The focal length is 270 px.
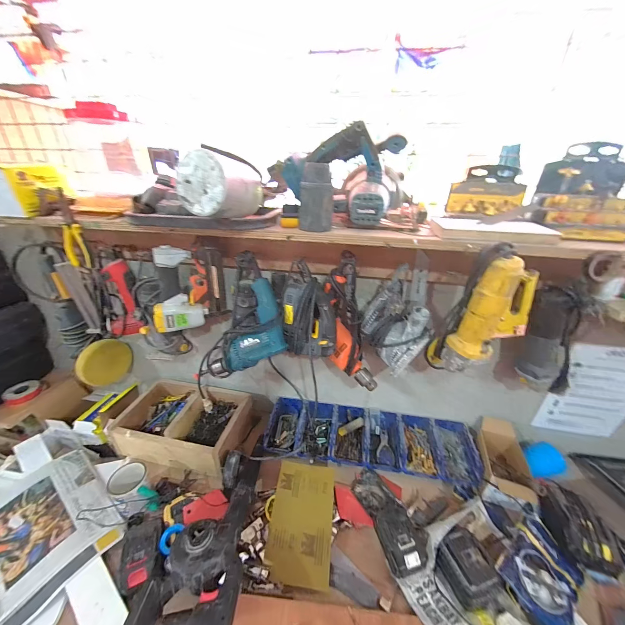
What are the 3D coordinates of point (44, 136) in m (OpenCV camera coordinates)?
(-0.722, -0.472, 0.724)

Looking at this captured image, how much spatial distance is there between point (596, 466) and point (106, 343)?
4.720 ft

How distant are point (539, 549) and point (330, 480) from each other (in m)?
0.45

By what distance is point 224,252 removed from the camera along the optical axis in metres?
0.71

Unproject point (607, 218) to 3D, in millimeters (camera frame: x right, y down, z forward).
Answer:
(553, -176, 505)

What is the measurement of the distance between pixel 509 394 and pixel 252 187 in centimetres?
86.0

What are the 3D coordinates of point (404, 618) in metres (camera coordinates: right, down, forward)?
(0.168, 0.557, 0.490)

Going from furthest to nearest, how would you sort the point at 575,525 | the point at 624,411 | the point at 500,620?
the point at 624,411 > the point at 575,525 > the point at 500,620

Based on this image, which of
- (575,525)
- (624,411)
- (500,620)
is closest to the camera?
(500,620)

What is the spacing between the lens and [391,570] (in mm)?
558

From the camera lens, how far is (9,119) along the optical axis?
742 mm

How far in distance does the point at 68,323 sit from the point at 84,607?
66.8 centimetres

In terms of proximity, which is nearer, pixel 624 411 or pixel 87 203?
pixel 87 203

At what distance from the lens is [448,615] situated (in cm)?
50.2

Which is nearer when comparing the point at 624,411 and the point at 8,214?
the point at 8,214

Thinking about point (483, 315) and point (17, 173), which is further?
point (17, 173)

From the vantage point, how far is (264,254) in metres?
0.69

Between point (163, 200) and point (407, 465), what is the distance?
896 mm

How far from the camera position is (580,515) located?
1.959 feet

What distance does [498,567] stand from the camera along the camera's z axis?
1.725 ft

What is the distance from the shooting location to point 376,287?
26.82 inches

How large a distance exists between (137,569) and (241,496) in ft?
0.68

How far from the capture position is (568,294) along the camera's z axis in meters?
0.54
